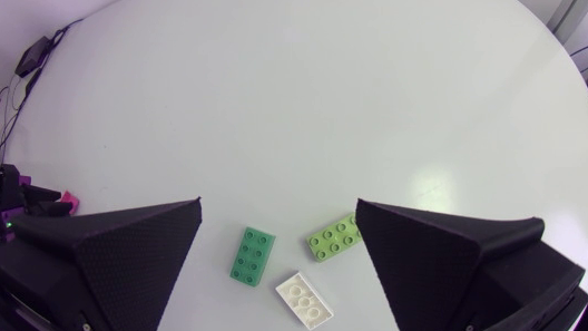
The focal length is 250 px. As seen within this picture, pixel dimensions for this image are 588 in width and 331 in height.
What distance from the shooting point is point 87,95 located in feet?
1.32

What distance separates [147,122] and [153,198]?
128mm

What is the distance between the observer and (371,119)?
307 millimetres

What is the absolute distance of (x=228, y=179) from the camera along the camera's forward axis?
0.31 meters

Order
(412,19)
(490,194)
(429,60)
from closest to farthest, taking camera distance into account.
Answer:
1. (490,194)
2. (429,60)
3. (412,19)

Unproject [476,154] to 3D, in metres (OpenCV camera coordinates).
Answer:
(0.243, -0.008, 0.275)

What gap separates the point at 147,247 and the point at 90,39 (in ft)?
2.48

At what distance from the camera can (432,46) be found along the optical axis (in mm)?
324

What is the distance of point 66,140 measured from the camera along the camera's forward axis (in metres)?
0.38

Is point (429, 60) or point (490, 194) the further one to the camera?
point (429, 60)

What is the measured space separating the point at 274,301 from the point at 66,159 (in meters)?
0.48

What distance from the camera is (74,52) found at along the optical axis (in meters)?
0.47

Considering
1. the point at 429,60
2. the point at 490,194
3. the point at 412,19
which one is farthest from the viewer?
the point at 412,19

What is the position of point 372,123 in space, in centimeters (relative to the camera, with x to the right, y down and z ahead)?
(9.9, -5.2, 30.5)

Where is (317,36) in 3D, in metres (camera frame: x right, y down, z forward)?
(0.039, -0.197, 0.353)

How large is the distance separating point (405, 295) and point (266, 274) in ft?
0.75

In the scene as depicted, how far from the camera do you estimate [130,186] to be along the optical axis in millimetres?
327

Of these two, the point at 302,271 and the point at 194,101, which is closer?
the point at 302,271

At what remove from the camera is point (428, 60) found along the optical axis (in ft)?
1.04

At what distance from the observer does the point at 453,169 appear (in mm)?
275

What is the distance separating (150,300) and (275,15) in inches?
17.08

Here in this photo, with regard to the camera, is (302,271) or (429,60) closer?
(302,271)
